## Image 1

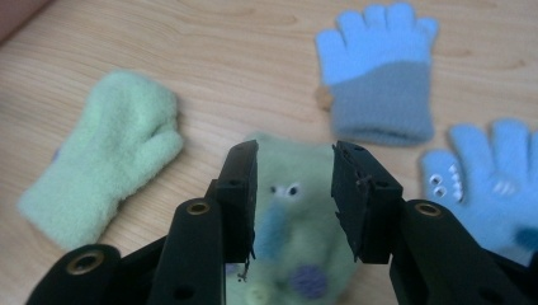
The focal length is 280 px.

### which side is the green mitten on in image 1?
left

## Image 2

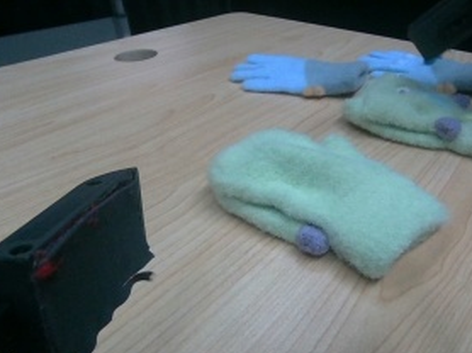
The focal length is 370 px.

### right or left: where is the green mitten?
right

